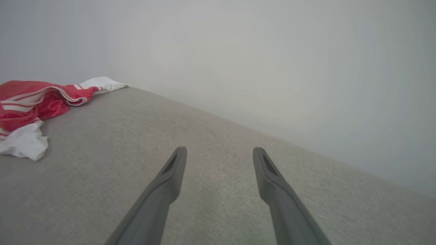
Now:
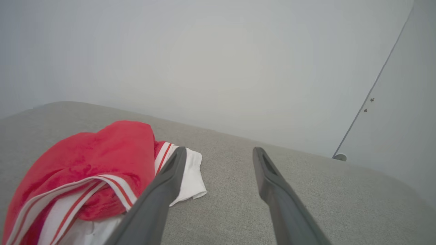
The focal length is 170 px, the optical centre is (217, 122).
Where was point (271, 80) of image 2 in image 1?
[398, 71]
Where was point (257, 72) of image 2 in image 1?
[372, 56]
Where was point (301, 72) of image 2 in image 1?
out of view
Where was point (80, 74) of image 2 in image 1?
[135, 55]
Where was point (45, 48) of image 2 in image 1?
[106, 28]
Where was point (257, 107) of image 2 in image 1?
[358, 113]
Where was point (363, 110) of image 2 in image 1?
out of view
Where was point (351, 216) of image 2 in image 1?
out of view
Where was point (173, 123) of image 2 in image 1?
[229, 124]
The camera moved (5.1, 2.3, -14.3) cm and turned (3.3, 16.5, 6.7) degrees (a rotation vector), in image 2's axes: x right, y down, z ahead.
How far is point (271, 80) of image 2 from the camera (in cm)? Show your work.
Match in image 1: (398, 71)
Lens distortion: too large to triangulate
Estimated depth ~ 51.8 cm
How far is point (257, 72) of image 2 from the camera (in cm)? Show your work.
Match in image 1: (372, 56)
Lens distortion: too large to triangulate
Estimated depth ~ 51.9 cm
